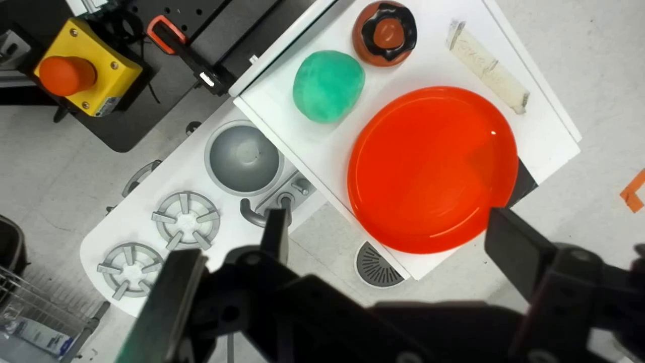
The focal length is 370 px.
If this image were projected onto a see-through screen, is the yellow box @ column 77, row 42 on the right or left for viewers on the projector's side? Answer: left
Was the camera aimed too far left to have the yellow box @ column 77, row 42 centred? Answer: no
